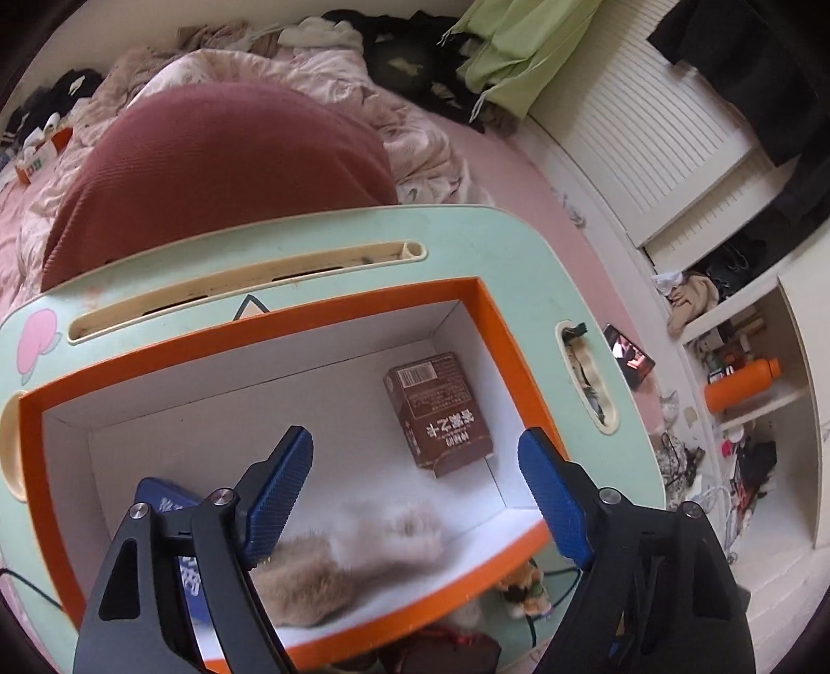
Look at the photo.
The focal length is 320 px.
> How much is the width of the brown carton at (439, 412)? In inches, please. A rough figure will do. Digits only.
2
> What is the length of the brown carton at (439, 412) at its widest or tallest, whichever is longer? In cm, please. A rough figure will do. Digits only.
6
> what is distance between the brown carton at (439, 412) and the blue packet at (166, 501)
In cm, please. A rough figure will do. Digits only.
15
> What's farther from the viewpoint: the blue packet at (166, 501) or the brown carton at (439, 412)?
brown carton
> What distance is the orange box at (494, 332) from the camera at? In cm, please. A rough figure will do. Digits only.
15
